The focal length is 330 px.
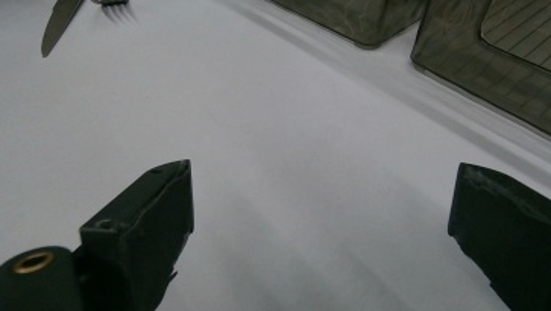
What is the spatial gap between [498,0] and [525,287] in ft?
0.458

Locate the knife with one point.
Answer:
[61, 12]

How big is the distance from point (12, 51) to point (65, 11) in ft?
0.196

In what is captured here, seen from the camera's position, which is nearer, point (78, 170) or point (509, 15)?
point (78, 170)

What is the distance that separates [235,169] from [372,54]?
12.6 cm

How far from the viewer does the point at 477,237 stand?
0.276 ft

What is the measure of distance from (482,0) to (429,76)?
5.3 cm

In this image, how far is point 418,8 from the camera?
22.8cm

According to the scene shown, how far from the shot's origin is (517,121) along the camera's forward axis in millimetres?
171

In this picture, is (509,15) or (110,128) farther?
(509,15)

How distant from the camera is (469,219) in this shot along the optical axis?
8.7 centimetres

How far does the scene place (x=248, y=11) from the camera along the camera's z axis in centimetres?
26.8

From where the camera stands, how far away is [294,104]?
0.630 feet

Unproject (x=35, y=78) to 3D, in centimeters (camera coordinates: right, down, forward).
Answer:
(-16.1, -5.2, 22.6)

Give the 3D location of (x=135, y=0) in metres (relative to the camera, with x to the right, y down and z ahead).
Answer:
(-0.123, -0.137, 0.293)

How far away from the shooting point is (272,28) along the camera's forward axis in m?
0.248

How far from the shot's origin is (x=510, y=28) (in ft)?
0.718

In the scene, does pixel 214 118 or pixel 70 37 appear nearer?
pixel 214 118
